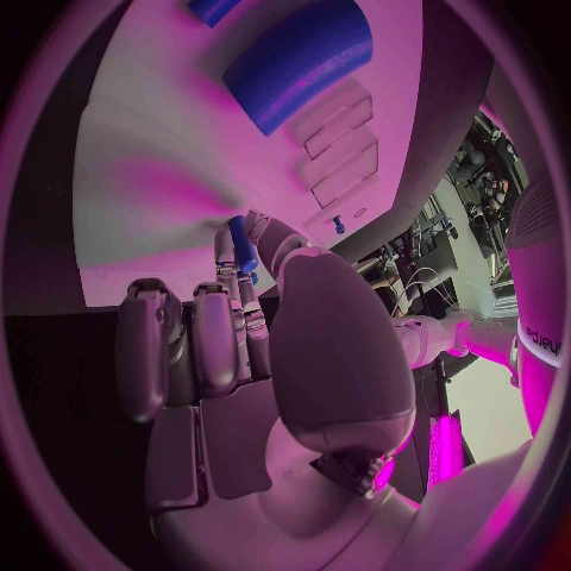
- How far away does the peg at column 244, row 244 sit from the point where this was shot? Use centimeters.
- Depth: 12.3 cm.
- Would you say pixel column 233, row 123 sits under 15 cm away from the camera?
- Yes.
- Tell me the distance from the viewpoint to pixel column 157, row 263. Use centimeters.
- I'd say 13.9 cm.
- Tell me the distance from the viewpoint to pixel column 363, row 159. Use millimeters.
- Close to 109 mm.
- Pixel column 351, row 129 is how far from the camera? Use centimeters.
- Depth: 8.5 cm.
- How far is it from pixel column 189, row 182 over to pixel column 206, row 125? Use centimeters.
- I'd say 3.6 cm.
